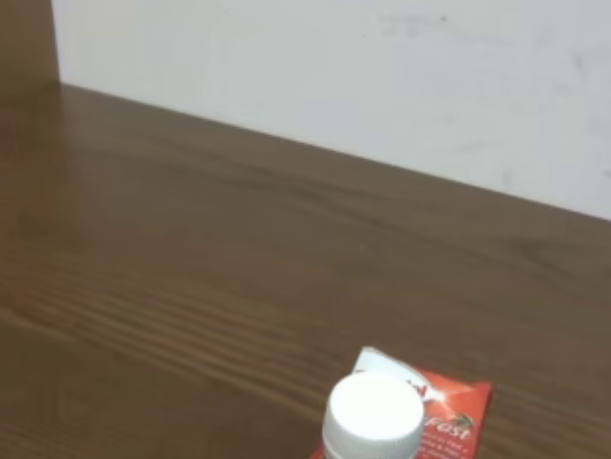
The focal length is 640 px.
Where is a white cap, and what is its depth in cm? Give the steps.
Location: (372, 428)
Endpoints: (323, 428), (422, 428)
Size in the image = 422 - 323 = 99 px
Physical size ≈ 2.9 cm
Distance from the camera = focal length * physical size / size in the image = 640 * 2.9 / 99 = 18.7 cm
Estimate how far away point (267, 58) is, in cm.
63.5
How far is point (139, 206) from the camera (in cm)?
50.4
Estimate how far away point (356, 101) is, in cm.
62.8
